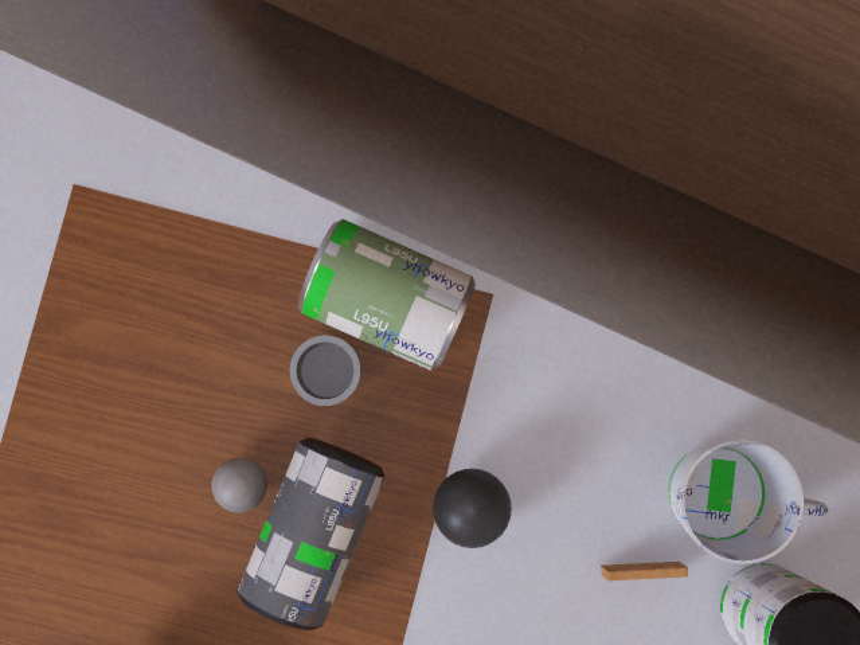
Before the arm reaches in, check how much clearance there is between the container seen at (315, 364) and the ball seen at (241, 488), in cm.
Approx. 6 centimeters
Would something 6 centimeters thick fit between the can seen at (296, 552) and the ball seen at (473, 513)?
No
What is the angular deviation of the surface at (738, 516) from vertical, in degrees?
Approx. 90 deg
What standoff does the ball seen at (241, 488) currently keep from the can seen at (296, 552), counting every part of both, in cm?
Approx. 1 centimeter
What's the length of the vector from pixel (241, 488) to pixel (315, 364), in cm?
Approx. 11 centimeters
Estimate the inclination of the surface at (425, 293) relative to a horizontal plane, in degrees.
Approx. 15 deg
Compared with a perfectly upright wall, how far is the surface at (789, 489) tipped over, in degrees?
Approx. 5 deg
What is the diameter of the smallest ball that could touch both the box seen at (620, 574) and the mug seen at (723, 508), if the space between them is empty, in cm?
Approx. 2 centimeters
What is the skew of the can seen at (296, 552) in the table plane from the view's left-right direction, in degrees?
Approx. 68 deg
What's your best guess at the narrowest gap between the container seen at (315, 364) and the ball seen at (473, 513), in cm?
Approx. 9 centimeters
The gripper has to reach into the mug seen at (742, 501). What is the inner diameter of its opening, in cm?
Approx. 8 centimeters
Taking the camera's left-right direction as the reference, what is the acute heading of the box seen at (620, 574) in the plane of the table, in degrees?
Approx. 3 deg
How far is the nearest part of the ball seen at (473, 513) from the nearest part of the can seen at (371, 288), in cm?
Approx. 8 centimeters
